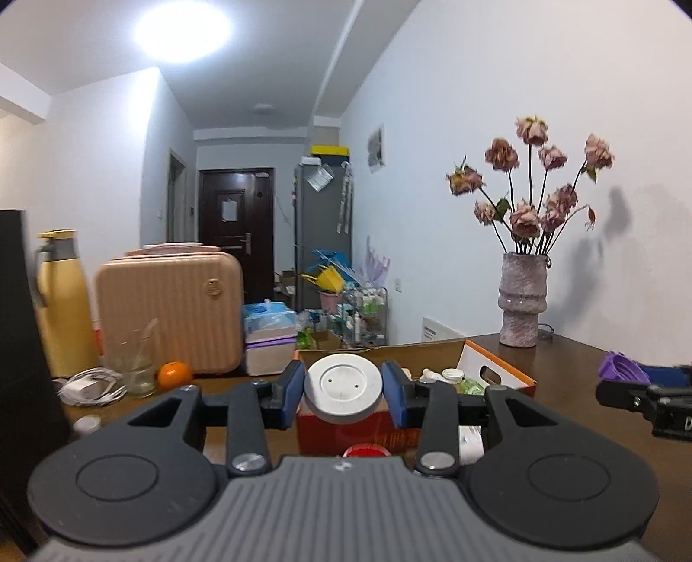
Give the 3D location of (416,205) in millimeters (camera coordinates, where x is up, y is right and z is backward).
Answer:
(479, 405, -1779)

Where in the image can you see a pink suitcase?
(172, 311)

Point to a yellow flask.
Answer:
(60, 302)

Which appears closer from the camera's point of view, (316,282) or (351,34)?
(351,34)

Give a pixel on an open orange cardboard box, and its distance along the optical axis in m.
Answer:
[497,371], 0.471 m

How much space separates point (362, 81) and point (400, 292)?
2.059 meters

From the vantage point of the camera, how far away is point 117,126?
81.39 inches

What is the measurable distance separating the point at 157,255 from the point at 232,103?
357.2 cm

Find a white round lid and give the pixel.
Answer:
(343,387)

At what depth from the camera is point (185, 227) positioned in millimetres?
3866

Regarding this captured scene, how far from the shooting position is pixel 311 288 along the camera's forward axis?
3189mm

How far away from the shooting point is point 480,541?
3.6cm

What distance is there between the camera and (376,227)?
97.63 inches

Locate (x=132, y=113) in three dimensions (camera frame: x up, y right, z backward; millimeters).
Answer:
(1566, -1904, -2089)

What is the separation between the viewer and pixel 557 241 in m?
0.814

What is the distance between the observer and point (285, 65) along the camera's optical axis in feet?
8.078

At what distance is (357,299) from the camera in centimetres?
222.5

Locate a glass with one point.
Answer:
(129, 363)

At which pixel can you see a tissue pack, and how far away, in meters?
(268, 341), 0.597 meters

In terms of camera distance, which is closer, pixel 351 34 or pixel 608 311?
pixel 608 311

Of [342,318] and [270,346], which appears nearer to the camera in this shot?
[270,346]

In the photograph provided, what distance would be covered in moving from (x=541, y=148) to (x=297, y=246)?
2.759 m

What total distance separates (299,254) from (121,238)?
171.0 cm
